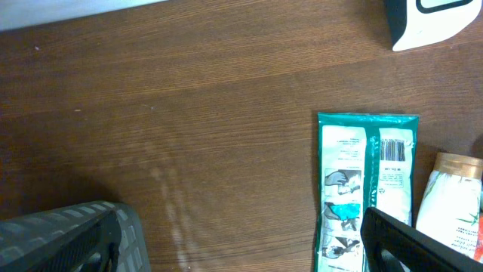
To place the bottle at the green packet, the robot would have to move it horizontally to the left in the image.
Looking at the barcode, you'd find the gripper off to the left in this shot.
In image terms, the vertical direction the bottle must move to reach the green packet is up.
